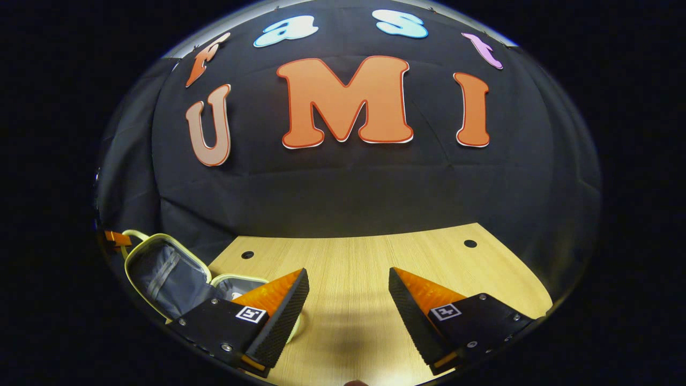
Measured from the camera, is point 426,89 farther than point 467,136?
No

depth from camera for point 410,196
529 mm

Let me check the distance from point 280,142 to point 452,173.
544 mm

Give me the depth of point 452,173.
477 mm

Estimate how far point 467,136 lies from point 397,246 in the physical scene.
486 mm

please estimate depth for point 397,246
556 mm

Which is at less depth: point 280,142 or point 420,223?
Point 280,142

